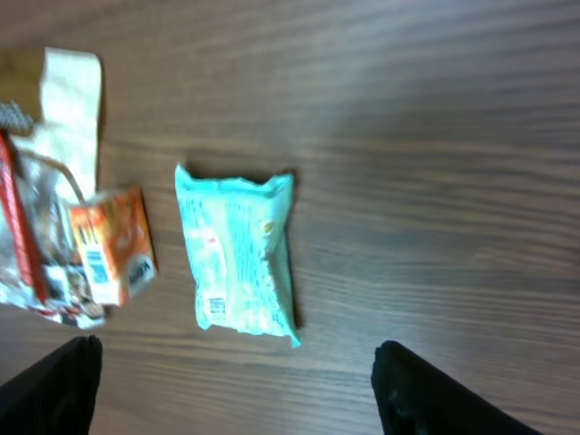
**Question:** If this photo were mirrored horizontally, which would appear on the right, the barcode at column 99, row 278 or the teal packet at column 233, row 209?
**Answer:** the barcode

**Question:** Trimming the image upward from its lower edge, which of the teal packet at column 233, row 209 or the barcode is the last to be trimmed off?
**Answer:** the teal packet

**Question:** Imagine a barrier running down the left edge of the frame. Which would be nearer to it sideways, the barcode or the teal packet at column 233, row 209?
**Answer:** the barcode

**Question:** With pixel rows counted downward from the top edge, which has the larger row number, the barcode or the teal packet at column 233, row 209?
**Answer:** the barcode

